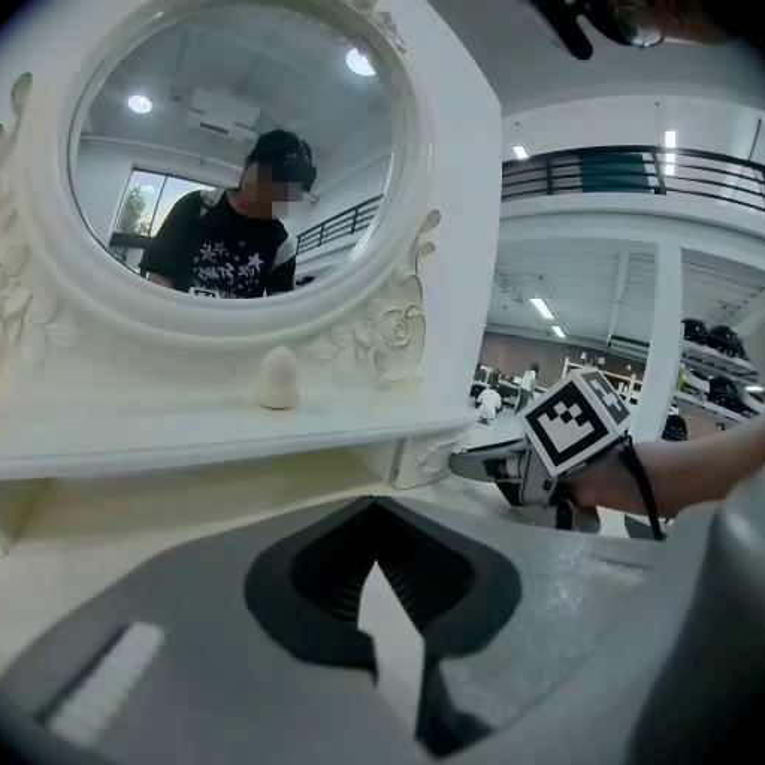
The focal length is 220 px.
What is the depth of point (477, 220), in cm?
46.7
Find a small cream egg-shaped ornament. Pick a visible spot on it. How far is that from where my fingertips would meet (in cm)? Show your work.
Where the fingertips would meet: pixel (384, 486), depth ≈ 11.0 cm
Small cream egg-shaped ornament: pixel (278, 380), depth ≈ 19.8 cm
Forward = object depth − fingertip depth = 19.8 − 11.0 = 8.8 cm
Right of the fingertips ≈ -9.1 cm
Down from the fingertips ≈ -5.6 cm
Straight-line distance = √(forward² + right² + down²) = √(8.8² + (-9.1)² + (-5.6)²) = 13.8 cm
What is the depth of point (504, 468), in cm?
20.2
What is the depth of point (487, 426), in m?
3.537
